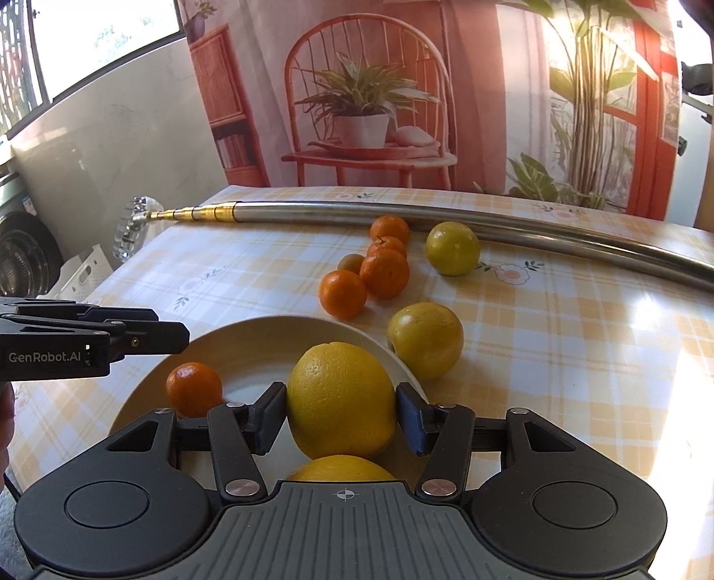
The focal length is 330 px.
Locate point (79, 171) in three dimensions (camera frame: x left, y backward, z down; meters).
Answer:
(1.081, -0.974, -0.582)

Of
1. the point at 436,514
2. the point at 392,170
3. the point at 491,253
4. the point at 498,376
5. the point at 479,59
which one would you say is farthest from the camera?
the point at 392,170

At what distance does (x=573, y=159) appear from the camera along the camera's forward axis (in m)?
0.500

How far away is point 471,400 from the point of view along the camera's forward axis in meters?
0.187

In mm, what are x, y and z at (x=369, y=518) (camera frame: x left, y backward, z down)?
(-5, -49, 35)

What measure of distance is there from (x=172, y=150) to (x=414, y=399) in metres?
1.359

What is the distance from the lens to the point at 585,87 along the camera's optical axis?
38.5 cm

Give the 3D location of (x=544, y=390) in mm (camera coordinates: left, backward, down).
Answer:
(-127, -178, 48)

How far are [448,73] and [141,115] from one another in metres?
1.113

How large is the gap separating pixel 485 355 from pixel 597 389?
0.276 feet

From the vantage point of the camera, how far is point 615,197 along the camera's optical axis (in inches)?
18.89

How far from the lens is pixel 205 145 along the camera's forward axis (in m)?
1.110

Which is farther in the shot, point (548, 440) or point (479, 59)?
point (479, 59)

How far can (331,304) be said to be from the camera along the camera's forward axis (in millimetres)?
245

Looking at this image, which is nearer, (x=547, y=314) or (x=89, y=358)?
(x=89, y=358)

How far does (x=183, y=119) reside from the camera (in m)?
1.023

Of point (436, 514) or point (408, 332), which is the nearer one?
point (436, 514)

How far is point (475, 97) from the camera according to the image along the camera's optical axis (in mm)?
533

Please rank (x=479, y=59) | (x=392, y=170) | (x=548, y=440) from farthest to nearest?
(x=392, y=170), (x=479, y=59), (x=548, y=440)

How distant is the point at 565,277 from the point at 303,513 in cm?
29.4

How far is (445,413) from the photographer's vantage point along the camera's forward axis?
0.094 metres

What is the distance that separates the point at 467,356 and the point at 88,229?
153.0 cm

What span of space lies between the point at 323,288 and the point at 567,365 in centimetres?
18.4
